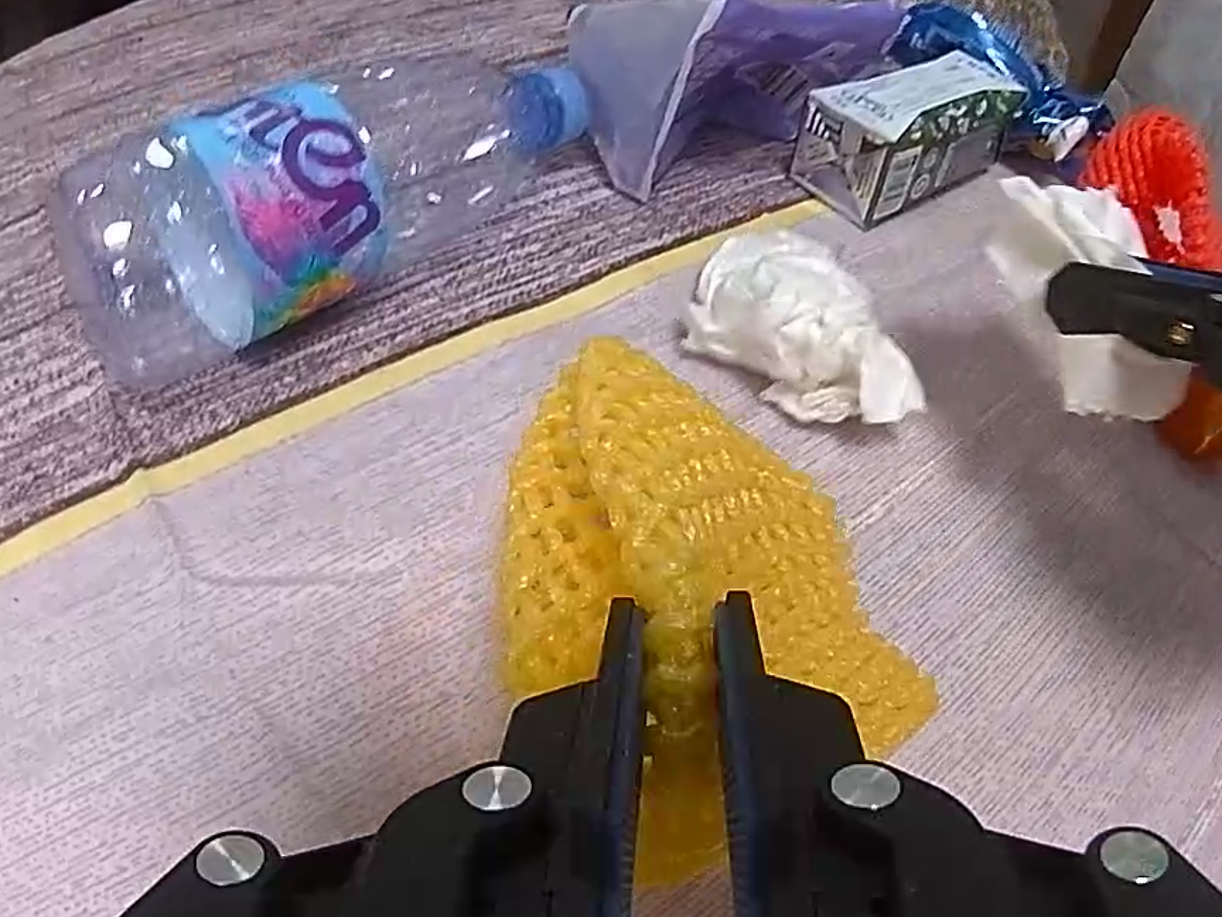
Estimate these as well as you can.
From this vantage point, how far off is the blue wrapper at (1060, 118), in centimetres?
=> Estimated at 38.4 centimetres.
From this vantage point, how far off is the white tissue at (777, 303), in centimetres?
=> Estimated at 25.4 centimetres.
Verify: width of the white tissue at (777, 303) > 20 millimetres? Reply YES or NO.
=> YES
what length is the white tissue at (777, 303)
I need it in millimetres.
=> Around 80 millimetres long.
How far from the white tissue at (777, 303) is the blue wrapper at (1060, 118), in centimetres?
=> I get 23.2 centimetres.
